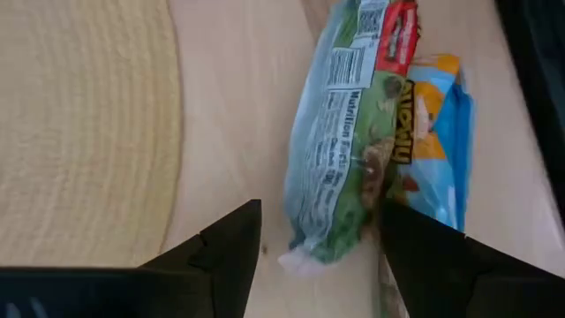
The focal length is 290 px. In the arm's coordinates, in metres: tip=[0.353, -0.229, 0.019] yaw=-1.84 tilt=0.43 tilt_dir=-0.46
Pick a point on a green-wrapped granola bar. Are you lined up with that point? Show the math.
Green-wrapped granola bar: at (340, 151)
Spot straight below the gripper: (310, 211)
Offset right in the picture ≈ 0.010 m
Offset up in the picture ≈ 0.023 m
Picture right, in the arm's axes = (cos(yaw), sin(yaw)) = (cos(-1.84), sin(-1.84)) = (-0.266, -0.964)
Picture up, in the arm's axes = (-sin(yaw), cos(yaw)) = (0.964, -0.266)
Move = offset right × picture right + offset up × picture up = 0.010 × (-0.266, -0.964) + 0.023 × (0.964, -0.266) = (0.020, -0.016) m
Target = tip + move = (0.353, -0.229) + (0.020, -0.016) = (0.373, -0.245) m
Distance to move = √(0.020² + (-0.016)²) = 0.026 m
Lined up (within 0.02 m)? 0.026 ≥ 0.02, so no
